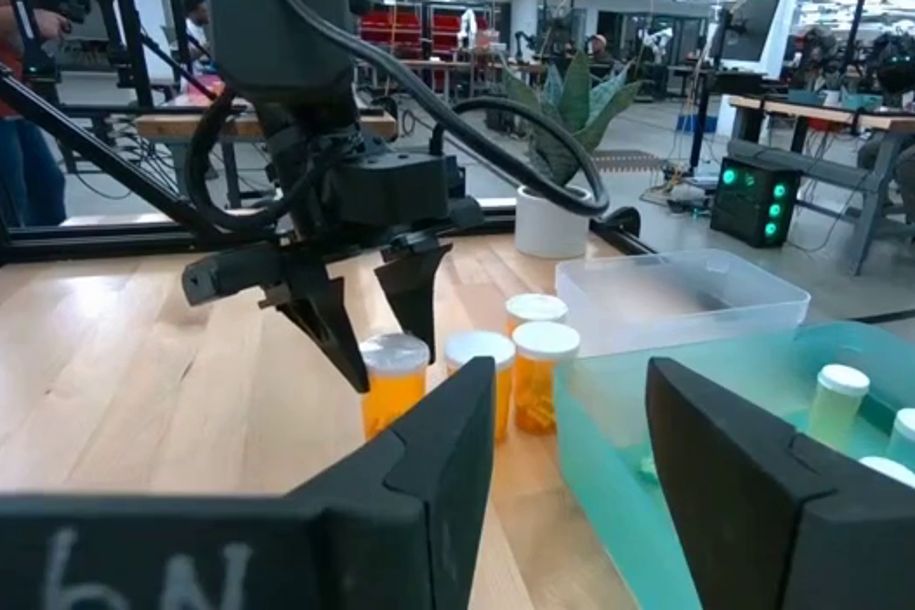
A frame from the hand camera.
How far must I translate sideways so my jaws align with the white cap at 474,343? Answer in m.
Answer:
left: 0.039
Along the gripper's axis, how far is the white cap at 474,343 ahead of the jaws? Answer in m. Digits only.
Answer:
0.242
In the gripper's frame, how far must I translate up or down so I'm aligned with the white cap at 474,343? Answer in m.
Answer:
down: 0.104
